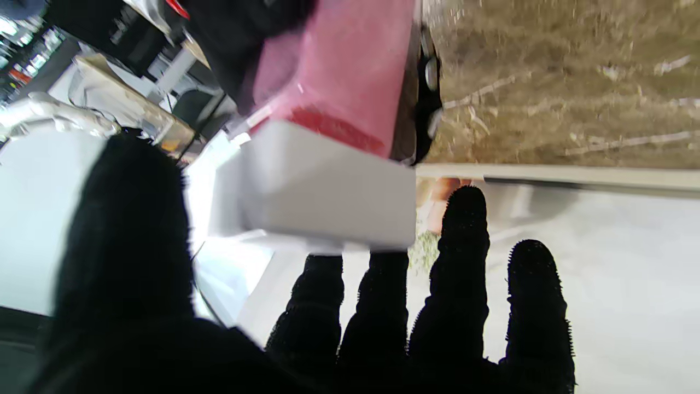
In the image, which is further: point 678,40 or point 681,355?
point 681,355

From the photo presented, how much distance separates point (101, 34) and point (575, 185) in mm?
2797

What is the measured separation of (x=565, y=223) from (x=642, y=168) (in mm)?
156

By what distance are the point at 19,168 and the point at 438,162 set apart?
3.70m

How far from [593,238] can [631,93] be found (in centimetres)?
28.5

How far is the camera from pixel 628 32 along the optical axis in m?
0.29

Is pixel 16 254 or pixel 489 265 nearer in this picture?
pixel 489 265

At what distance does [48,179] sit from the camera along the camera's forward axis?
2.72 metres

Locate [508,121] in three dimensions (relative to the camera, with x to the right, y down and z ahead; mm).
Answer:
(244, -128, 473)

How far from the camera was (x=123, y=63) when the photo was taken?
2.12m

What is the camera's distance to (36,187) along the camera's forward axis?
2.70 meters

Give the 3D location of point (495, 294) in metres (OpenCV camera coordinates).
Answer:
(0.279, 0.181, 0.587)

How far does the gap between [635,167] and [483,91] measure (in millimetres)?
261

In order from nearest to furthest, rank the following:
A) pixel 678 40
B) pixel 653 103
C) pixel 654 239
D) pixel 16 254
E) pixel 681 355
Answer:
pixel 678 40, pixel 653 103, pixel 681 355, pixel 654 239, pixel 16 254

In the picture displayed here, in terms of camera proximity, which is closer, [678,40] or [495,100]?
[678,40]

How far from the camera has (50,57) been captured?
2.10 meters

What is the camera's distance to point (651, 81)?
12.59 inches

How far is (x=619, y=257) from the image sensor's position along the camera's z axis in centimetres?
49.1

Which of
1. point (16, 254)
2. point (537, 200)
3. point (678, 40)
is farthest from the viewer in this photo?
point (16, 254)

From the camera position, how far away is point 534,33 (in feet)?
1.08

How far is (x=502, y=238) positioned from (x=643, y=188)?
0.24 meters

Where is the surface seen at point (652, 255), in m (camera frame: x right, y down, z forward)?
(0.470, 0.085, 0.463)

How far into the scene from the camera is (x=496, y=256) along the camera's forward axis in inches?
24.41
